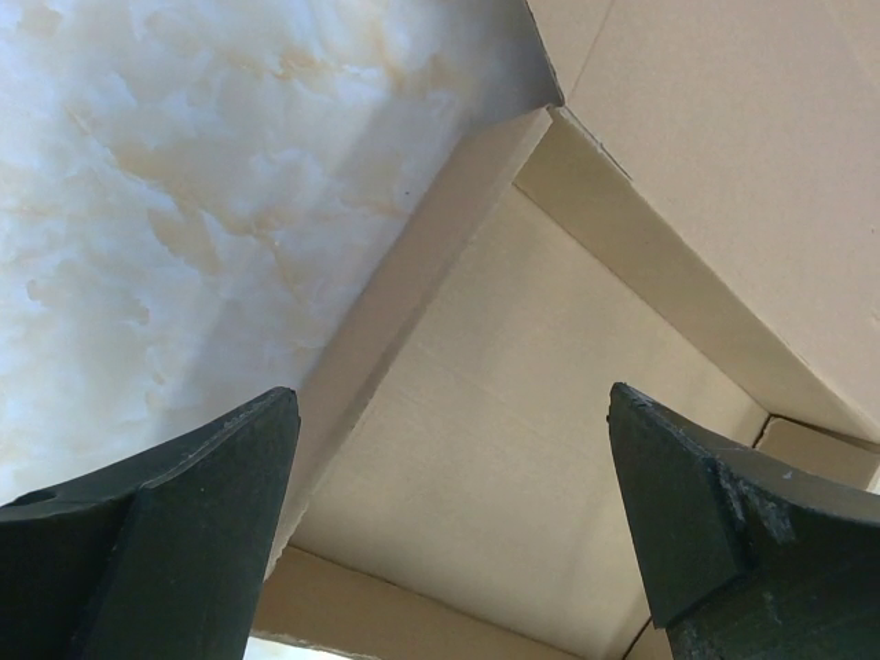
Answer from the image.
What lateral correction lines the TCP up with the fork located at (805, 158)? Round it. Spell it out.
Fork not found.
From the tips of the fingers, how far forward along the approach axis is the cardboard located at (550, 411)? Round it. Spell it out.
Six centimetres.
